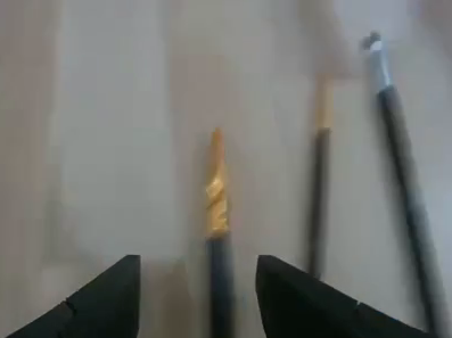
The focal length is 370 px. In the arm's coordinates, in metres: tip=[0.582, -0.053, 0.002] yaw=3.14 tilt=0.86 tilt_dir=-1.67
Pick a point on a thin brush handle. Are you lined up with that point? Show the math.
Thin brush handle: at (221, 279)
Going straight down, the gripper lands at: (203, 277)
Offset right in the picture: about 0.006 m
Offset up in the picture: about 0.000 m
Picture right, in the arm's axes = (cos(yaw), sin(yaw)) = (cos(3.14), sin(3.14)) = (-1.000, 0.002)
Picture up, in the arm's axes = (-sin(yaw), cos(yaw)) = (-0.002, -1.000)
Move = offset right * picture right + offset up * picture up = 0.006 * (-1.000, 0.002) + 0.000 * (-0.002, -1.000) = (-0.006, 0.000) m
New position = tip + move = (0.582, -0.053) + (-0.006, 0.000) = (0.576, -0.053) m
Length of the move = sqrt((-0.006)^2 + 0.000^2) = 0.006 m
Lined up (within 0.02 m)? 0.006 < 0.02, so yes
